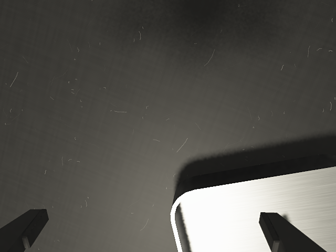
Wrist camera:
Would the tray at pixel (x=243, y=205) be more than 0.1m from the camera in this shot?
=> yes
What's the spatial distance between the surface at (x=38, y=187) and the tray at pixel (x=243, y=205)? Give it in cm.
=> Around 24.2cm.
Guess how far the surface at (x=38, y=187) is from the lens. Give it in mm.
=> About 291mm.
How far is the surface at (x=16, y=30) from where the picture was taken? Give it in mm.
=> About 259mm from the camera.
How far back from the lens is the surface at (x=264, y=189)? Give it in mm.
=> It's about 255mm away.
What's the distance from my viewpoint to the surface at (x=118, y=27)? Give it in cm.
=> Its depth is about 24.6cm.
